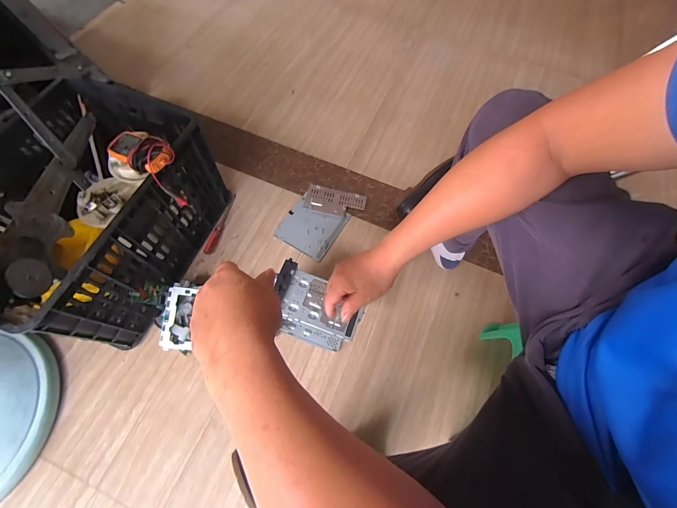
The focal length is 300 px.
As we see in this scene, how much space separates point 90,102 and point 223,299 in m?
0.785

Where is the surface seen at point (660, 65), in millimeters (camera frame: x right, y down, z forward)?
(240, -141, 224)

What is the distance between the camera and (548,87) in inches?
48.76

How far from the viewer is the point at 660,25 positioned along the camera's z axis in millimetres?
1390

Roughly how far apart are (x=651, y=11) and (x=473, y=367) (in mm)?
1968

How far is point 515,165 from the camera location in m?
0.328

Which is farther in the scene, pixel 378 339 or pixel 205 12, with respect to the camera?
pixel 205 12

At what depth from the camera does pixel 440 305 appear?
31.06 inches

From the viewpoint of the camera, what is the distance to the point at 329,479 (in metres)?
0.177

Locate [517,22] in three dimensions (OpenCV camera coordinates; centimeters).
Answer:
(81.8, -106.1, 137.5)

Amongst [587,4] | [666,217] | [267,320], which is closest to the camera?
[267,320]

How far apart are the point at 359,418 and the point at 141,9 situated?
1.716m

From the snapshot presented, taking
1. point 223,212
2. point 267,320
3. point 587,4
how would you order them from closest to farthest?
point 267,320
point 223,212
point 587,4

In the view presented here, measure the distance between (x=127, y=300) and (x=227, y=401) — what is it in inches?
22.90

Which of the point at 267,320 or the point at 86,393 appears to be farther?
the point at 86,393

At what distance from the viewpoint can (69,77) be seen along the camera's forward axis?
0.644 meters

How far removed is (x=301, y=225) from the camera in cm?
86.1

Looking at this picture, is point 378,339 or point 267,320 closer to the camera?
point 267,320

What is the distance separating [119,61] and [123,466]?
1.391 meters

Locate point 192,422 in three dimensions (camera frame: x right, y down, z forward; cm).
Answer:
(-33.0, 38.2, 68.1)

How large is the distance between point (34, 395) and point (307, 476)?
828 millimetres

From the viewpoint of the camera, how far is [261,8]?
1.235 metres

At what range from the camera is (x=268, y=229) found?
2.835 ft
